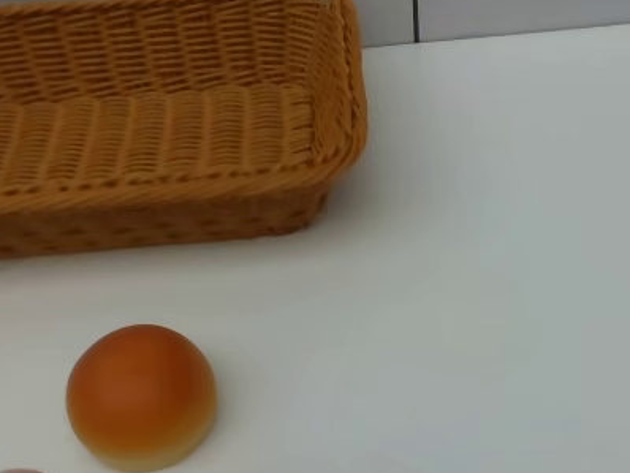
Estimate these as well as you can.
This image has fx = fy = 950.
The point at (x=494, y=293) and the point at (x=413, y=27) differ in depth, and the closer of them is the point at (x=494, y=293).
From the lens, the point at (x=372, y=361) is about 0.483 meters away.
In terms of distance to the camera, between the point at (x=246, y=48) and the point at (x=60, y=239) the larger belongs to the point at (x=246, y=48).
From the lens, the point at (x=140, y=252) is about 0.566 meters away.
